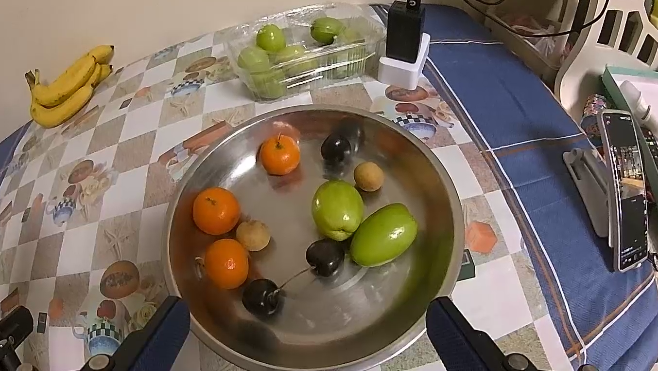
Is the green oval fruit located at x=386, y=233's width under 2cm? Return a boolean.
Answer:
False
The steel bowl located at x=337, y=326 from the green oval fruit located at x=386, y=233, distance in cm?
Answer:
Approx. 7.5cm.
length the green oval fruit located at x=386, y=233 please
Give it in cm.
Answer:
Approx. 5.3cm.
